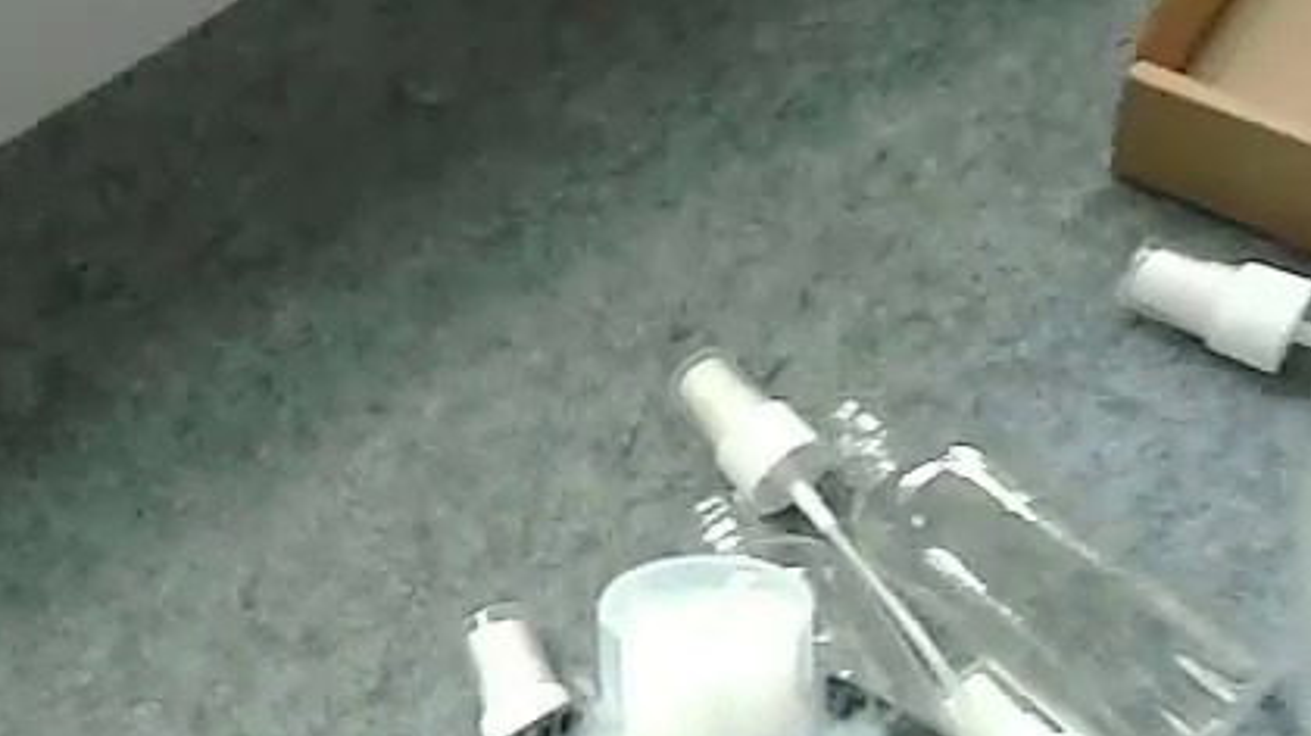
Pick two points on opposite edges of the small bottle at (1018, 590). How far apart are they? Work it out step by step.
Actual size ~ 4.1 cm
Endpoints: (966, 656), (1073, 522)
Size in the image = sqrt((1073 - 966)**2 + (656 - 522)**2) = 171 px
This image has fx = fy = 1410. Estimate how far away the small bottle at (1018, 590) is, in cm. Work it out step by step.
Depth = focal length * actual size / size in the image = 1410 * 4.1 / 171 = 33.8 cm
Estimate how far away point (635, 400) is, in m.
0.365
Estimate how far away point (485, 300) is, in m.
0.384
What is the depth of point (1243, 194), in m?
0.342
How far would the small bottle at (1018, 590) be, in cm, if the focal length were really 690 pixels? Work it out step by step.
Depth = focal length * actual size / size in the image = 690 * 4.1 / 171 = 16.5 cm
